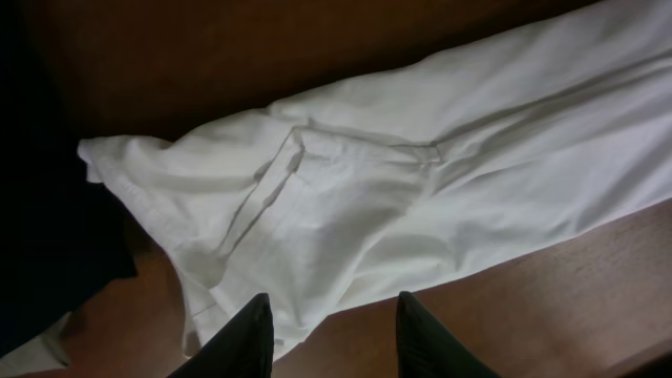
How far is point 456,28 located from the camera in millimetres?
243

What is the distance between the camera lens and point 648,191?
0.28m

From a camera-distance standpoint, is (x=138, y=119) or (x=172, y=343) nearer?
(x=138, y=119)

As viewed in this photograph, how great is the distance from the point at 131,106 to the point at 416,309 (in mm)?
248

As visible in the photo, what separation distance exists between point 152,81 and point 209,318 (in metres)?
0.18

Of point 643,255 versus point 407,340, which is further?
point 643,255

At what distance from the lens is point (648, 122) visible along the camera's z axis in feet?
0.86

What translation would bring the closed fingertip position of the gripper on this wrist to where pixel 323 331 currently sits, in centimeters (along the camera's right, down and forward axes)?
(-1.0, 8.5, 18.9)

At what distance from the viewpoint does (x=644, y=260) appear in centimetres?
28.8

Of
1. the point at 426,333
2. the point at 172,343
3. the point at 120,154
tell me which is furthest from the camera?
the point at 172,343

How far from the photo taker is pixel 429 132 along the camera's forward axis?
0.837 ft

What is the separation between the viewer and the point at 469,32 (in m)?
0.24

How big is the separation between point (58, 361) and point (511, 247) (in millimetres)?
358

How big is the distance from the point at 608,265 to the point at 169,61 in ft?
1.26

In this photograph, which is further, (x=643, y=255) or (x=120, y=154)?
(x=643, y=255)

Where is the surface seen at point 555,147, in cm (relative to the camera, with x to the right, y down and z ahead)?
(17.1, -3.3, 26.4)

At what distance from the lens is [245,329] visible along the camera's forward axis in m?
0.07

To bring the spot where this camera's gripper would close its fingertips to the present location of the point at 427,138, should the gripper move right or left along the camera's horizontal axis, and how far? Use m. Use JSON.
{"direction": "right", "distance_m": 0.069}

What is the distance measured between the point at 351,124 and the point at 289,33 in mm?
77

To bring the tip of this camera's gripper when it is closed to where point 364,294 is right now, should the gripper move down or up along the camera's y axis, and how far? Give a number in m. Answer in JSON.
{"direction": "down", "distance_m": 0.052}

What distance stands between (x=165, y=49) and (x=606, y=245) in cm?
37.8

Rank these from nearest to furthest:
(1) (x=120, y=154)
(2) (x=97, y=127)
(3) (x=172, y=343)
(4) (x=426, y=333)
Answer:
(4) (x=426, y=333) → (1) (x=120, y=154) → (2) (x=97, y=127) → (3) (x=172, y=343)

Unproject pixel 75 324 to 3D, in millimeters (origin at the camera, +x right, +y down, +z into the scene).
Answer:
(-211, 109, 271)

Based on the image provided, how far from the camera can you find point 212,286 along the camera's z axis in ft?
0.83

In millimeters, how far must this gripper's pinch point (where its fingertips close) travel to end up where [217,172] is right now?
166

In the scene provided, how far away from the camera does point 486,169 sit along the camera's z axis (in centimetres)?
26.4

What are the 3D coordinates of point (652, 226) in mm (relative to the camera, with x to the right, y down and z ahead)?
(264, 31, 282)
